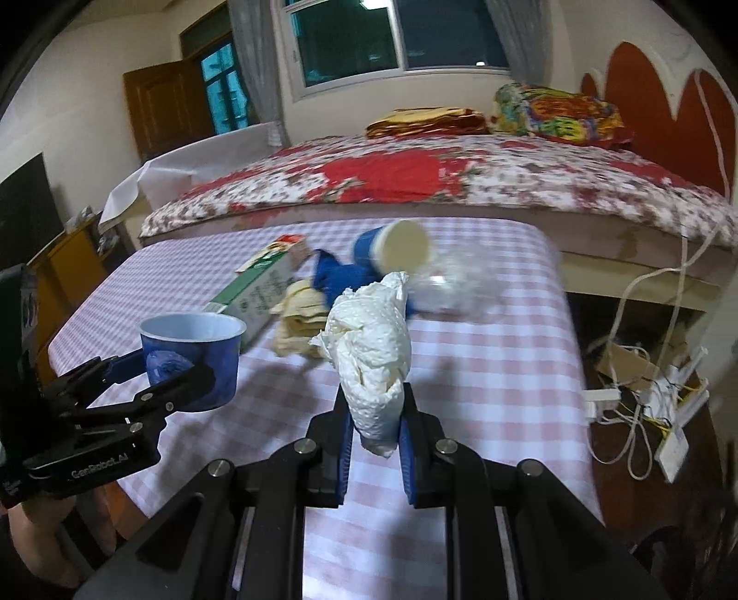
Operator: How far is the bed near column 438, row 184 from me, looking through this camera, in centimetres? Leave out the unit.
Robot: 45.4
Operator: how far away is the crumpled white paper towel near column 374, row 351 from the camera in this shot
Give it in centimetres. Leave out the unit.
Robot: 9.3
Operator: Can you tell how far the blue paper cup near column 392, row 247 is from the camera, in centimetres? Leave out the unit.
Robot: 26.3
Operator: Which sits further from the lens, the long green carton near column 258, row 288 or the spot at column 439, row 226?
Robot: spot at column 439, row 226
Operator: Of the spot at column 197, row 429 and the spot at column 439, row 218, which lies nearer to the camera?
Robot: spot at column 197, row 429
Operator: Find the depth of the spot at column 423, row 353. Give it in centimetres. Leave out the unit.
Robot: 23.7
Operator: Which lies at a shorter distance from the camera: the spot at column 543, row 249 or the spot at column 303, row 314?
Robot: spot at column 303, row 314
